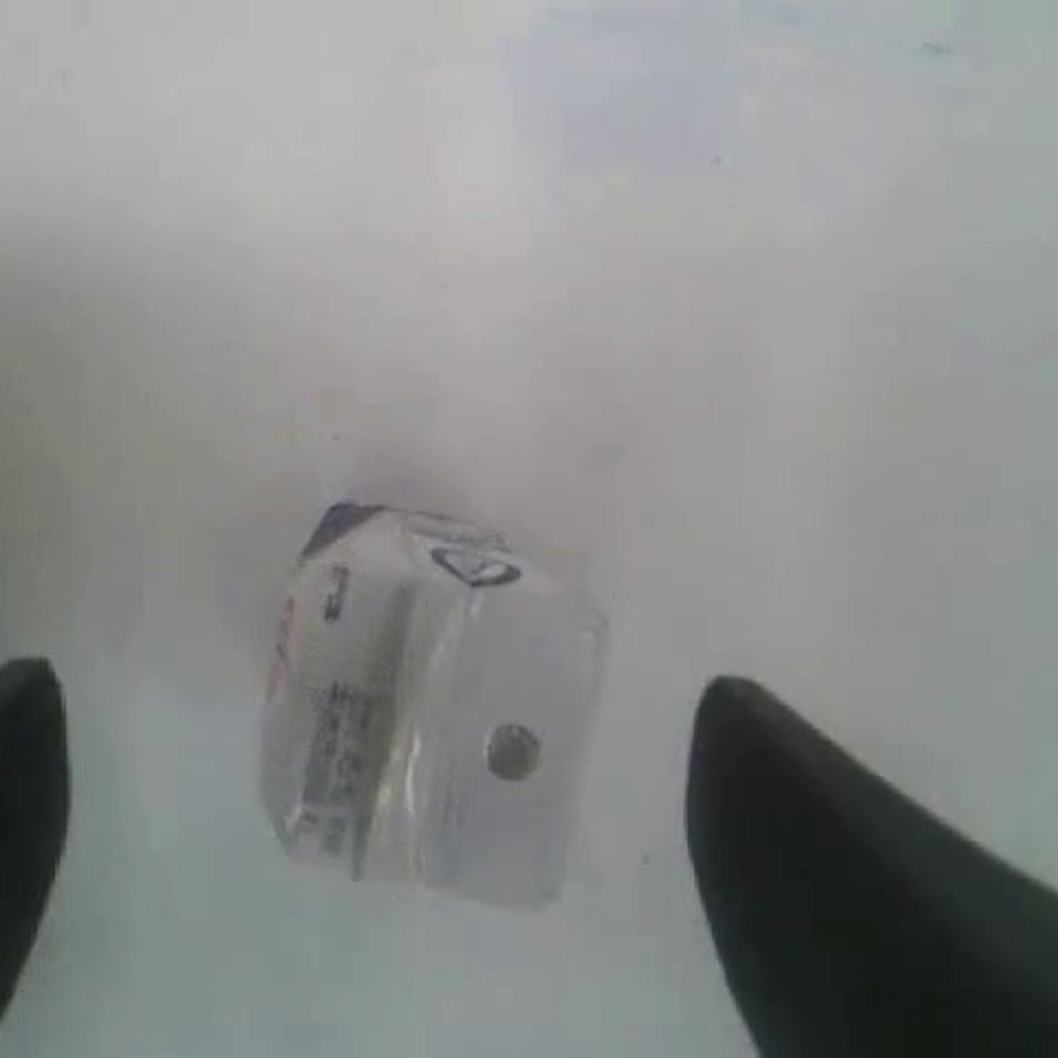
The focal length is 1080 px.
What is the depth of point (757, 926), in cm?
9.7
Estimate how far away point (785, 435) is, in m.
0.266
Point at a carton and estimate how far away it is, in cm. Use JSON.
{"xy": [433, 706], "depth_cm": 15.1}
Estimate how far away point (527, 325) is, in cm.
26.3
